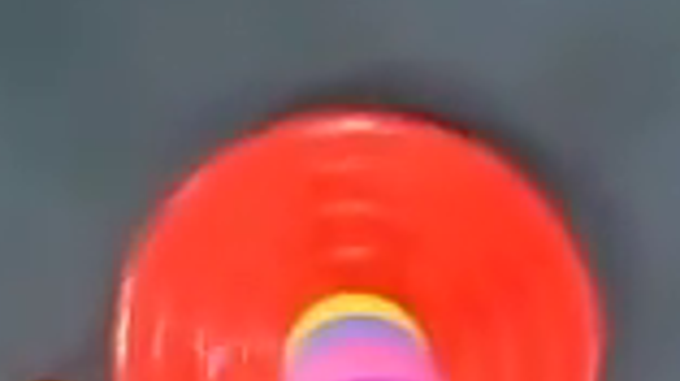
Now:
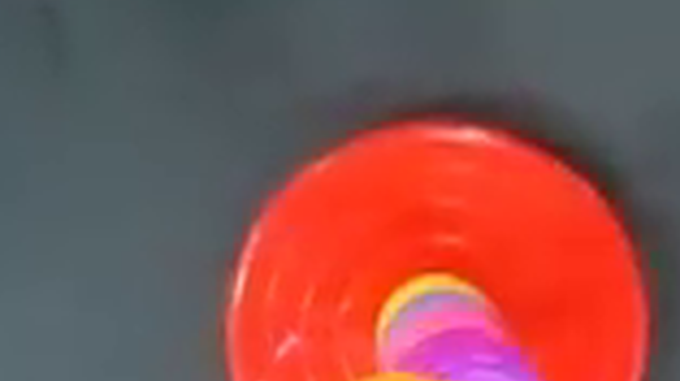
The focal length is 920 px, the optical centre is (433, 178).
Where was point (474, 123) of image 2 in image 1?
[355, 110]
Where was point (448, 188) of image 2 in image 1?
[340, 184]
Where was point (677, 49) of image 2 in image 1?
out of view
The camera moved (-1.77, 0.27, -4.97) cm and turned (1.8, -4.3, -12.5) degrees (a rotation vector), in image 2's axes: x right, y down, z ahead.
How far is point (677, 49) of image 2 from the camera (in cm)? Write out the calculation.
Same point in image 1: out of view, so can't triangulate
Estimated depth ~ 38.6 cm
